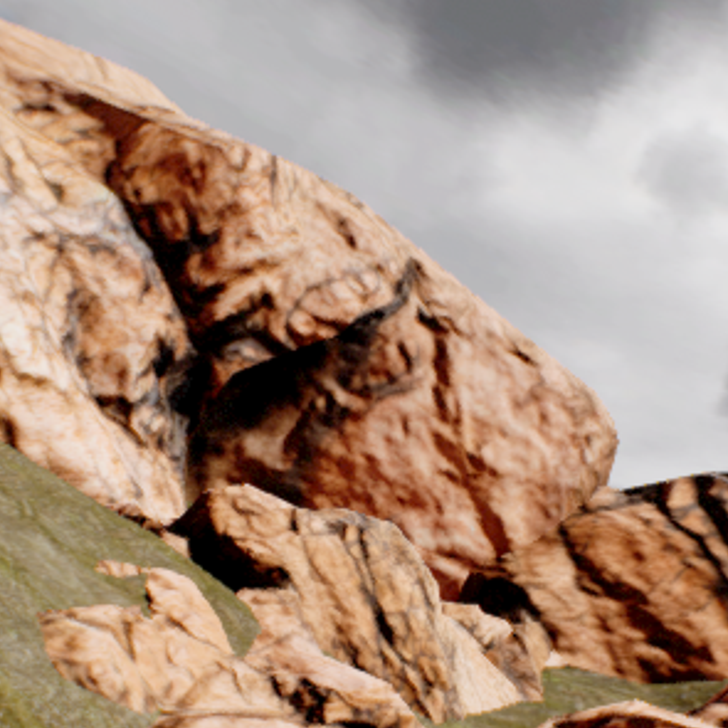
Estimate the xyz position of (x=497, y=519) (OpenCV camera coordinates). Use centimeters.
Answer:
(624, 736, 3575)

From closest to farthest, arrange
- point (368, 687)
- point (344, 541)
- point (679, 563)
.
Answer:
1. point (368, 687)
2. point (344, 541)
3. point (679, 563)

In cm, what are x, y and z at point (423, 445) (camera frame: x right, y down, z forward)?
(273, 388, 3548)

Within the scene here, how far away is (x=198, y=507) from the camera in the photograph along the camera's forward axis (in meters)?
21.6

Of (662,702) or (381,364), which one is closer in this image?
(662,702)

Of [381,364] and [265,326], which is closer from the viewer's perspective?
[265,326]

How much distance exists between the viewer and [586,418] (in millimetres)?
40591

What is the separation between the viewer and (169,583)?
55.8ft

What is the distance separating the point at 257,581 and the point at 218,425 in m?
13.6

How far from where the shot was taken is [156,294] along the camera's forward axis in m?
30.1

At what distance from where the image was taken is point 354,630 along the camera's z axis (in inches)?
785

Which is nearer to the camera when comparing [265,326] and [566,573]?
[265,326]

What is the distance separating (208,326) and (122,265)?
3.66 metres

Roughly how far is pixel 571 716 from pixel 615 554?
66.2 feet

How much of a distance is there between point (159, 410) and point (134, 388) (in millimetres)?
1209

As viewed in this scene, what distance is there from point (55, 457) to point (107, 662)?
13.1 meters

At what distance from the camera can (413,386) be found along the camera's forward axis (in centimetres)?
3615

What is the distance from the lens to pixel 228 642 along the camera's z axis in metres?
16.0

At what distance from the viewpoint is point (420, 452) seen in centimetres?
3536

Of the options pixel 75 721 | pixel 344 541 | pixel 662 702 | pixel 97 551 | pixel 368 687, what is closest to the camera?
pixel 75 721

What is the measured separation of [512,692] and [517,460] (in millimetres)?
14428

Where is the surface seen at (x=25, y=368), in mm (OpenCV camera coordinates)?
(-9911, 361, 24059)

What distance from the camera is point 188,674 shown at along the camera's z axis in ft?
42.3
